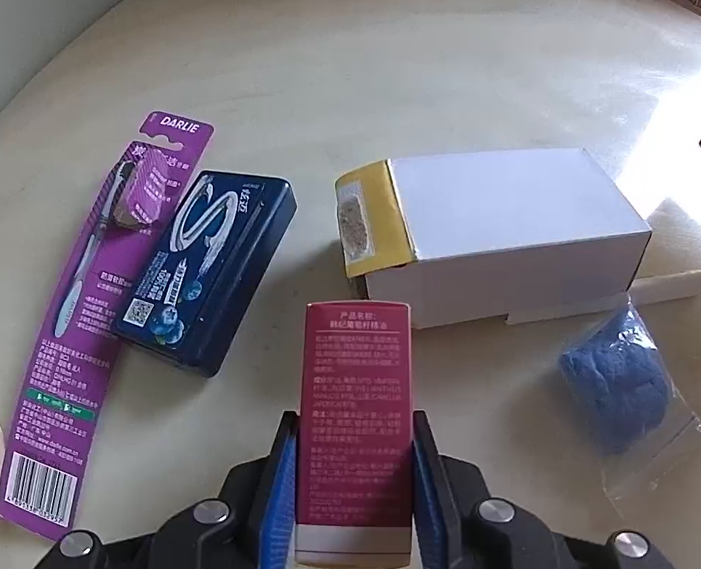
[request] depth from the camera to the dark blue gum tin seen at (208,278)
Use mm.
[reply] 174 mm
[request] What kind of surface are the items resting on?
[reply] They are on a smooth, shiny, cream-coloured surface with a curved edge.
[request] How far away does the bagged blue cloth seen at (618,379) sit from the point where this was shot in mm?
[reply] 142 mm
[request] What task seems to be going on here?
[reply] The gripper seems to be picking up or placing a small carton among other items.
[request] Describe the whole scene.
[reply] A gripper with black and blue jaws holds a dark red carton printed with Chinese text. Around it on a pale surface are a purple Darlie toothbrush pack, a dark blue container, a white box with a yellow end, and a blue lump in a clear plastic bag. Bright light reflects off the surface at the right.
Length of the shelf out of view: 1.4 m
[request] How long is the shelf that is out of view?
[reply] 1.4 m
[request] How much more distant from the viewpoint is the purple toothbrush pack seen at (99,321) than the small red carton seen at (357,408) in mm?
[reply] 76 mm
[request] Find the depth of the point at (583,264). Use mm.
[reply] 153 mm
